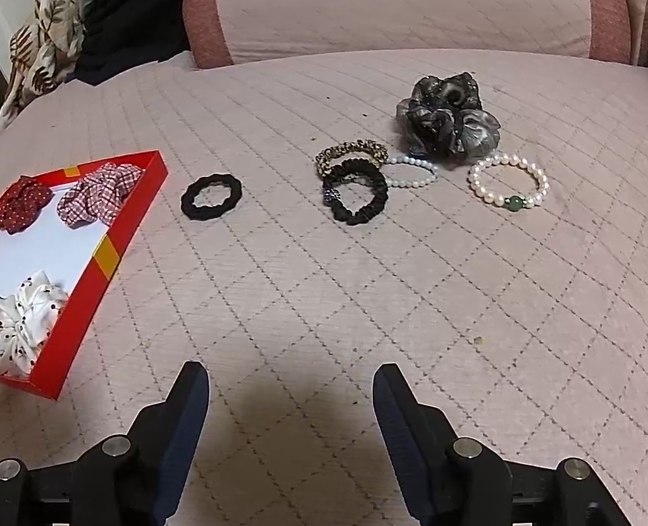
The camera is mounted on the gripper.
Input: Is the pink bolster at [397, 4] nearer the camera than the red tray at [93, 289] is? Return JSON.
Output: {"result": false}
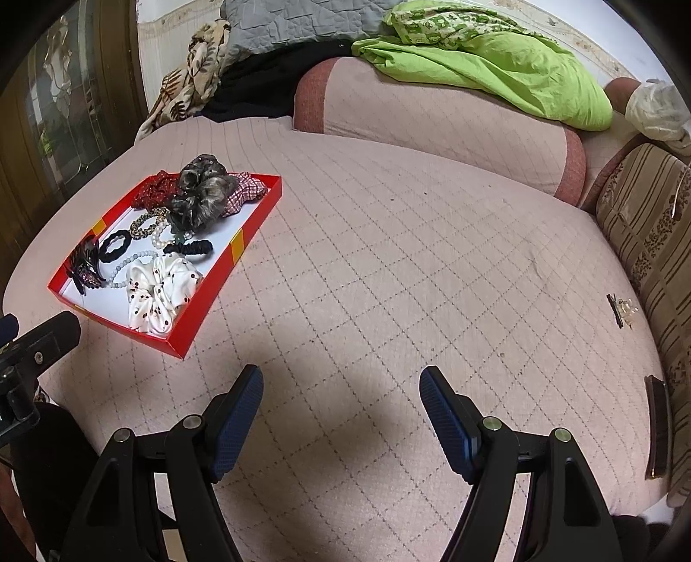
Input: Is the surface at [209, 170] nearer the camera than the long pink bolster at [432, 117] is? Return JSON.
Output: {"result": true}
